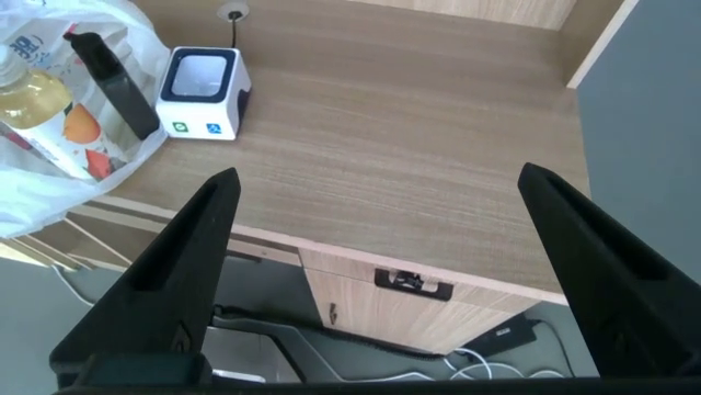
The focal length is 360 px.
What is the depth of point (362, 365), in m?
1.020
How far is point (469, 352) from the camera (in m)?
1.060
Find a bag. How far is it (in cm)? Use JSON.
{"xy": [39, 193], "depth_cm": 39.7}
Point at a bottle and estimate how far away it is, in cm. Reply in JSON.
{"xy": [57, 125], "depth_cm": 35.8}
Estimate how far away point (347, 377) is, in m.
1.017
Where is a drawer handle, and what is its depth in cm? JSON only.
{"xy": [408, 283], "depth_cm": 47.2}
